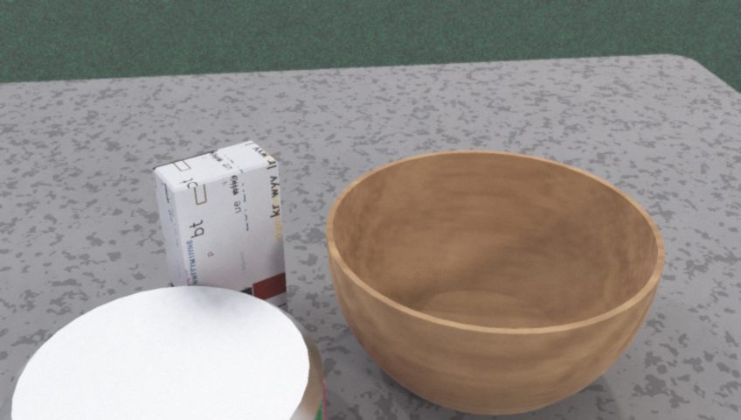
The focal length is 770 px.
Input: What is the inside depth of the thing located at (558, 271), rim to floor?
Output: 49 millimeters.
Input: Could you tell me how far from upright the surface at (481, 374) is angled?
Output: 10°.
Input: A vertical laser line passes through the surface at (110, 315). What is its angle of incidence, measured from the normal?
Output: 0°.
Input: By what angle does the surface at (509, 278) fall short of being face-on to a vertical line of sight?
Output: 48°.
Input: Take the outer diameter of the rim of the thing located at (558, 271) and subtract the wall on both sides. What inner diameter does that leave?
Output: 99 millimeters.
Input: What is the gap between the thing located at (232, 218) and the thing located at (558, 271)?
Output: 18 millimeters.
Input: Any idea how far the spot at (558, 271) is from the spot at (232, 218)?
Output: 119 millimeters.
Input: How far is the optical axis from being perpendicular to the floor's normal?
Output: 31°.
